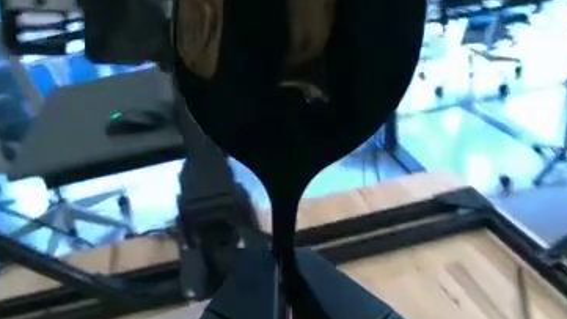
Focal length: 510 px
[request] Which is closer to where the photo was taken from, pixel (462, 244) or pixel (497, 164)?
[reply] Pixel (462, 244).
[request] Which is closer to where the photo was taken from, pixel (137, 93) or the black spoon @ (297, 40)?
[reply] The black spoon @ (297, 40).
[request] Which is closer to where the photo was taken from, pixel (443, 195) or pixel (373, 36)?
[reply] Pixel (373, 36).
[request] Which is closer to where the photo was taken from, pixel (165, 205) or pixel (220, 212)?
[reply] Pixel (220, 212).
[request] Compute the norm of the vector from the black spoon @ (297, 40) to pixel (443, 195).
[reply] The distance is about 725 millimeters.
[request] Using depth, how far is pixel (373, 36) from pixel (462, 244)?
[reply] Around 659 millimeters.
